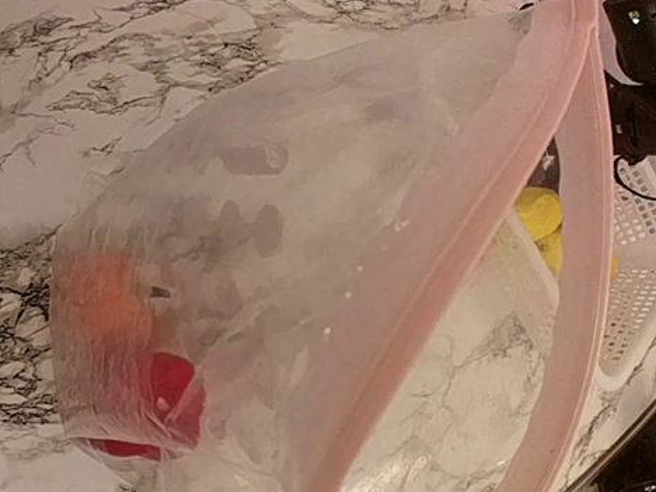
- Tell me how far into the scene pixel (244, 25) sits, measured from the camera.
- 43.2 cm
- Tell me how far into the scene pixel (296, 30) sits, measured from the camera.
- 45.2 cm
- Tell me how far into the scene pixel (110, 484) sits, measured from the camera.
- 29.8 cm
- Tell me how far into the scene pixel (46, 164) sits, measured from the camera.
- 33.5 cm
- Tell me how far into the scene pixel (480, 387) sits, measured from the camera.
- 43.4 cm
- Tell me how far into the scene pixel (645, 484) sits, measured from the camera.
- 47.4 cm
